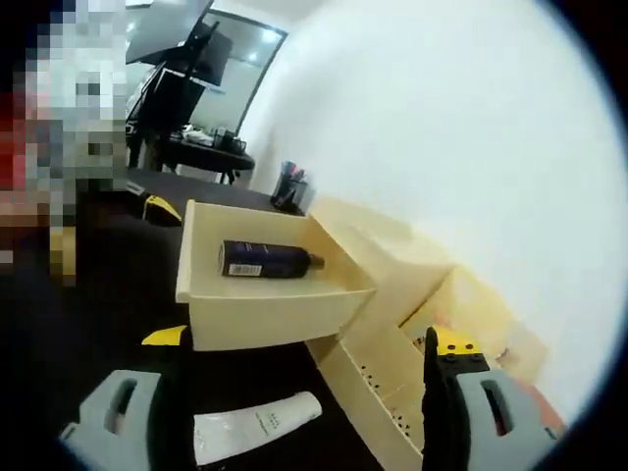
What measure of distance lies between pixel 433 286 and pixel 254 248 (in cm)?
20.8

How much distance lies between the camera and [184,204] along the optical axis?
391mm

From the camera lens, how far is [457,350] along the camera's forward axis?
67 millimetres

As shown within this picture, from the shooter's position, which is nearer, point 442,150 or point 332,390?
point 332,390

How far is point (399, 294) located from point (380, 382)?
0.12m

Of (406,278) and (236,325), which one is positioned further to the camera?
(406,278)

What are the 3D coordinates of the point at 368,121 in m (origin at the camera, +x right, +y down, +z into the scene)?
(0.144, -0.290, 0.460)

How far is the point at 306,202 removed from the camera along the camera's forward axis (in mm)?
657

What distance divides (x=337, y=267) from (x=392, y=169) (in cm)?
29.2

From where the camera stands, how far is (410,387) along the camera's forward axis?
154mm

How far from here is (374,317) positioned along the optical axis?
174mm

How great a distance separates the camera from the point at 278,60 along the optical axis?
1478 mm

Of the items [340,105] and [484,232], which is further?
[340,105]

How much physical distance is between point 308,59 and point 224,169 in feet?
2.79

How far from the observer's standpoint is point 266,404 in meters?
0.12

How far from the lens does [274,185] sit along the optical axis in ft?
2.98

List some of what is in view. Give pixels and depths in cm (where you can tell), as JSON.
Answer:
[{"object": "open drawer", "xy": [265, 303], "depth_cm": 10.5}, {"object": "white tube", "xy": [257, 425]}]

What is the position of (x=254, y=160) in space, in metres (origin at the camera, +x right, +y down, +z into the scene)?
(-0.374, -0.482, 1.257)
